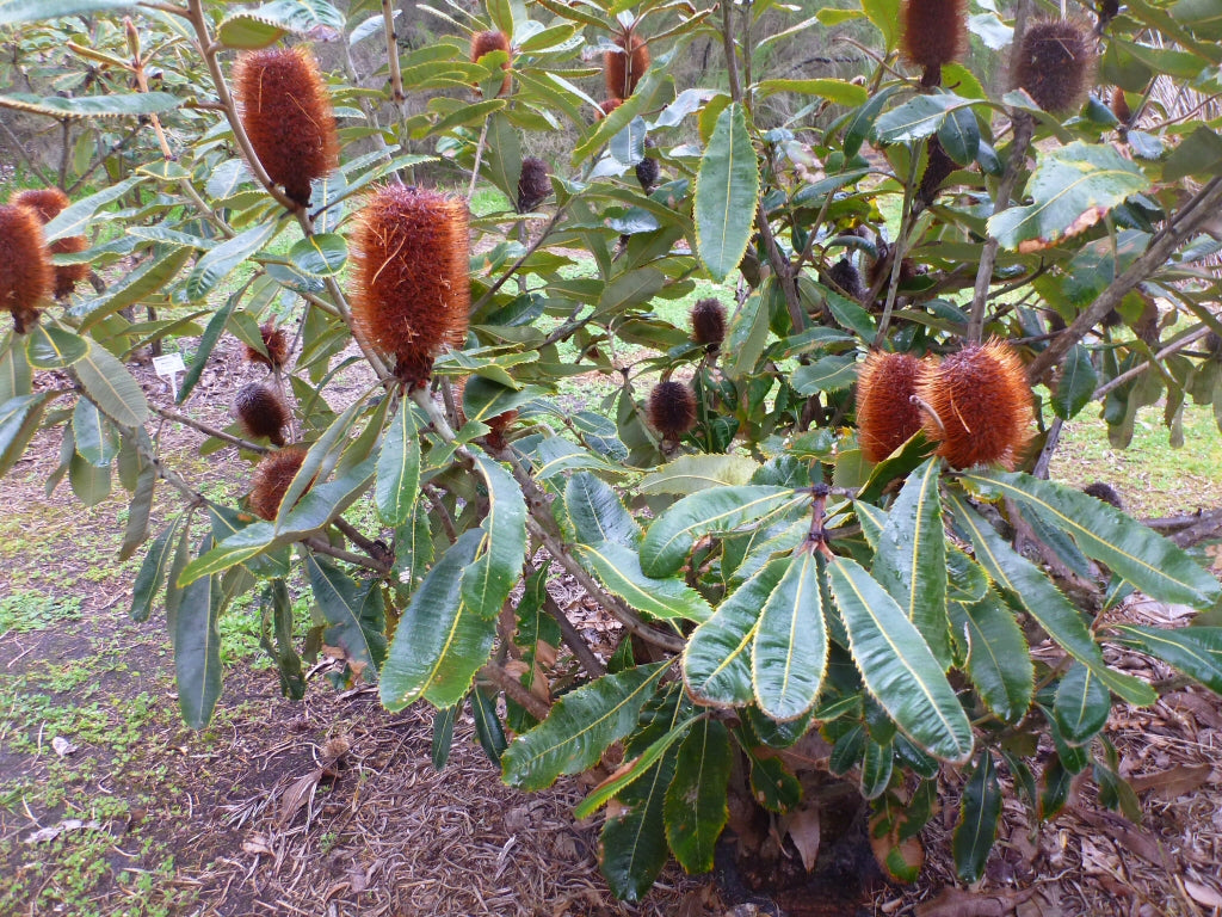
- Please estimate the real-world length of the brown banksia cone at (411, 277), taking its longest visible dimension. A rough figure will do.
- 15 cm
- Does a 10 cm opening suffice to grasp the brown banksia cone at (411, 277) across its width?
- yes
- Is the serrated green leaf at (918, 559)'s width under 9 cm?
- yes
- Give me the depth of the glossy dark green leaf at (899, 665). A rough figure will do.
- 55 cm
